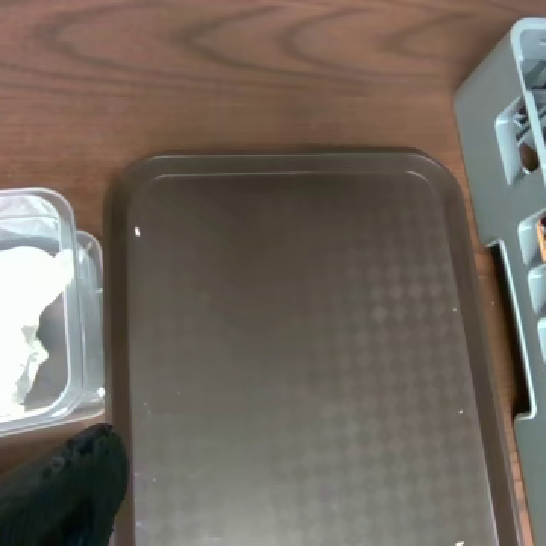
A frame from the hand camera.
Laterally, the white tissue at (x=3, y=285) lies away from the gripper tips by 23.0 centimetres left.
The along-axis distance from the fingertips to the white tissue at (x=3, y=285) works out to 21.9 centimetres.
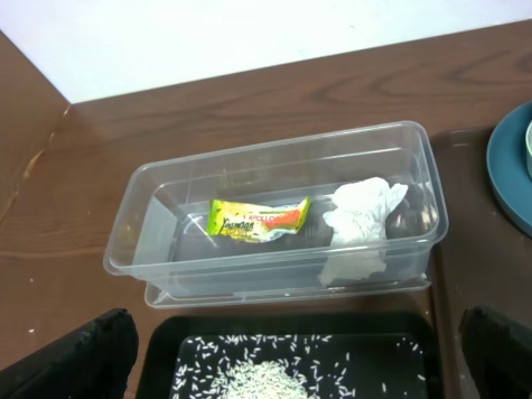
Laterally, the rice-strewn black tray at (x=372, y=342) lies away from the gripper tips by 7.3 centimetres right.
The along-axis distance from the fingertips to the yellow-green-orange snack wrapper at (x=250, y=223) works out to 29.9 centimetres.
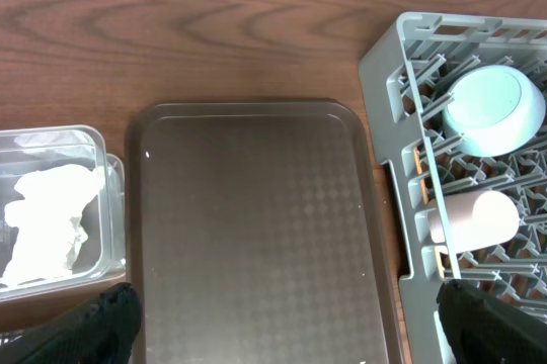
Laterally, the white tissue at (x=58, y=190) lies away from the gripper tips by 23.0 centimetres left.
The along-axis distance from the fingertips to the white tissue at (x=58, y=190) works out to 21.9 centimetres.
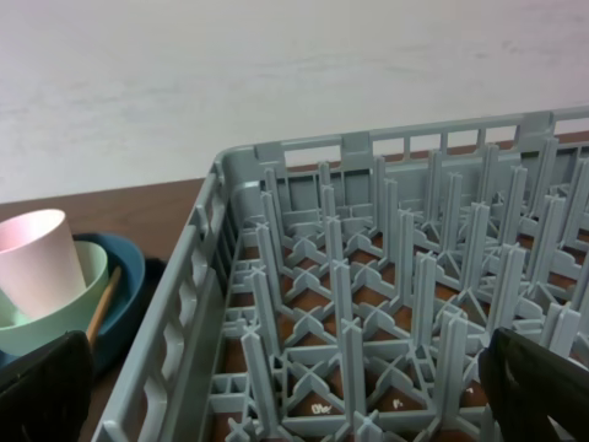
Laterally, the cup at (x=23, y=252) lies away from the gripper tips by 20.5 centimetres left.
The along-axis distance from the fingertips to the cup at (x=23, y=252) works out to 20.0 centimetres.
